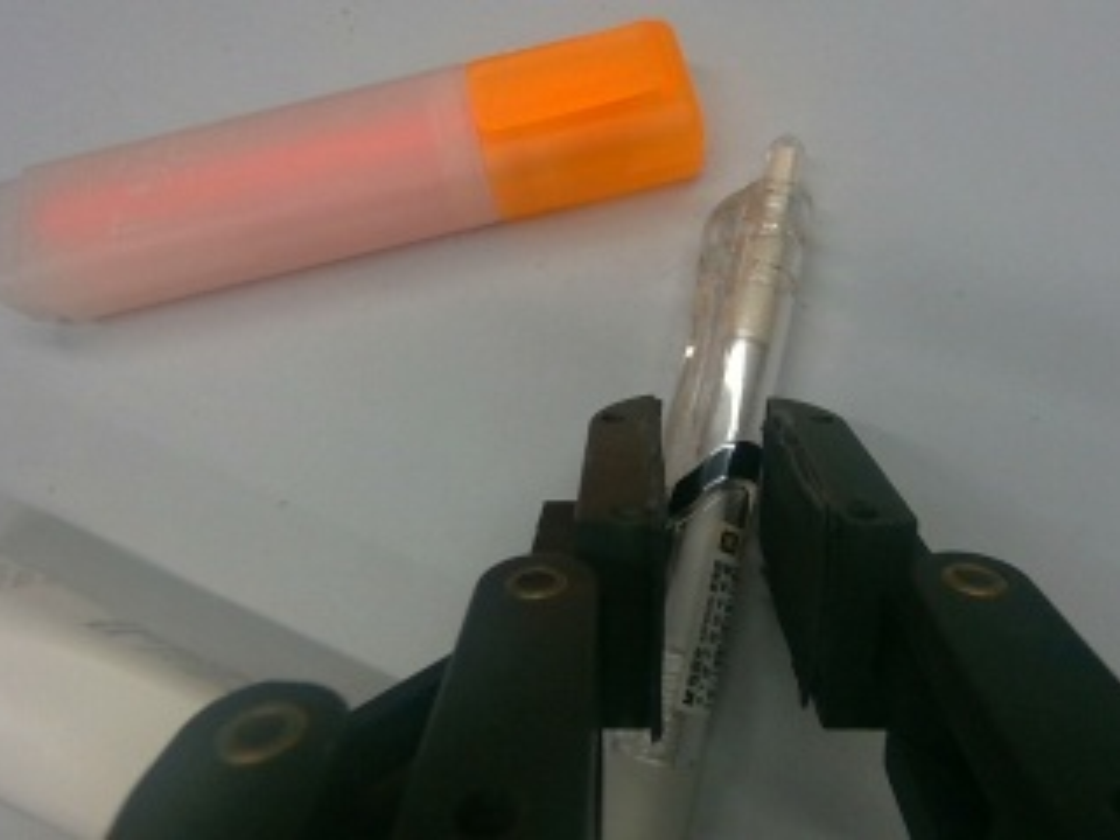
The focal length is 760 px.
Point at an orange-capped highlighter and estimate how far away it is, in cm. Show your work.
Location: (551, 127)
Endpoints: (321, 101), (357, 254)
Span in the image = sqrt((357 - 321)**2 + (254 - 101)**2) = 157 px
True span ~ 2.5 cm
Depth = focal length * true span / span in the image = 760 * 2.5 / 157 = 12.1 cm
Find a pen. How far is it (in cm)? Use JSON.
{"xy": [754, 229], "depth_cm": 10.6}
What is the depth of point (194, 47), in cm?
15.0
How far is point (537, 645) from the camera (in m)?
0.060
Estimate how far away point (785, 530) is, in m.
0.084
